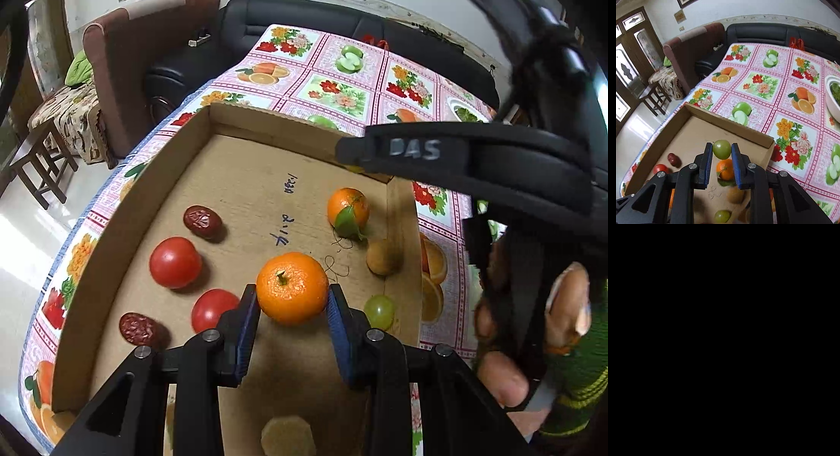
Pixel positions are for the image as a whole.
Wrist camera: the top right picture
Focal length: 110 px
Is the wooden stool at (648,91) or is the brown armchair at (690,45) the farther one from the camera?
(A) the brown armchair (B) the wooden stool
B
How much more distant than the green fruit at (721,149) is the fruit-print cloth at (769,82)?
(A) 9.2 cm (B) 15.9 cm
B
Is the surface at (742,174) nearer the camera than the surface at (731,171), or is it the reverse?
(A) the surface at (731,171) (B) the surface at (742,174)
B
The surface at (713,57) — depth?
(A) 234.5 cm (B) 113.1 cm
B
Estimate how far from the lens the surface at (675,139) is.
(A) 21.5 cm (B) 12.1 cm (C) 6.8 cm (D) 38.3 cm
A
